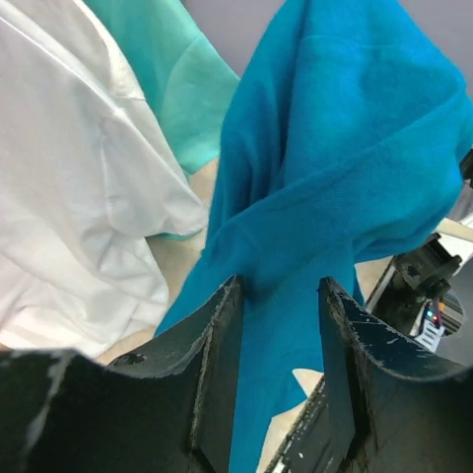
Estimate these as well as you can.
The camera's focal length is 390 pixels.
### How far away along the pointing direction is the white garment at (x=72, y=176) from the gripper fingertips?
19.7 cm

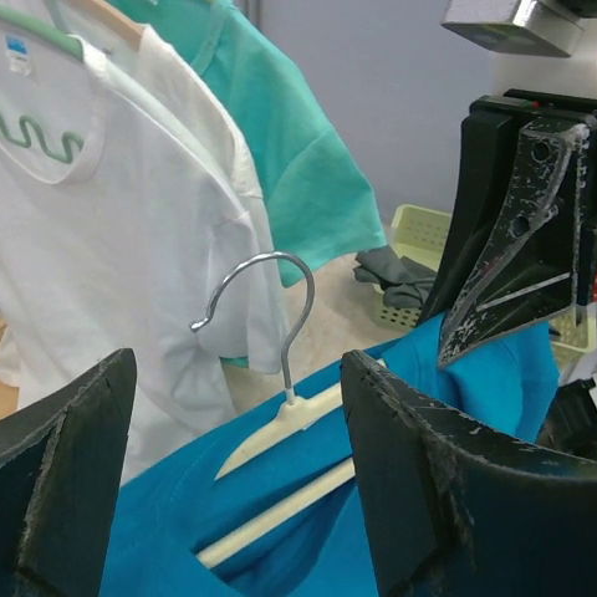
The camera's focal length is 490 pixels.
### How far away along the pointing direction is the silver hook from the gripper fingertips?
16.4 cm

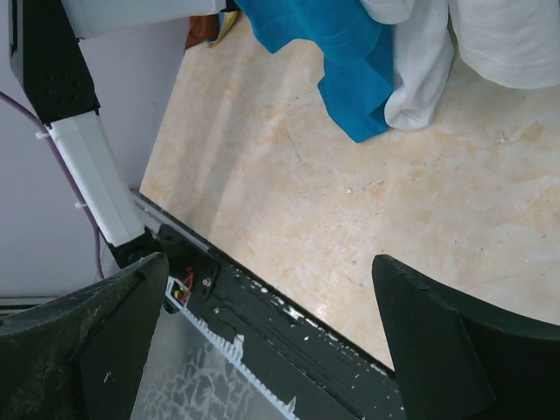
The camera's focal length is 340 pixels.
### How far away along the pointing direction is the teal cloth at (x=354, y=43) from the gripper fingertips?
10.8 cm

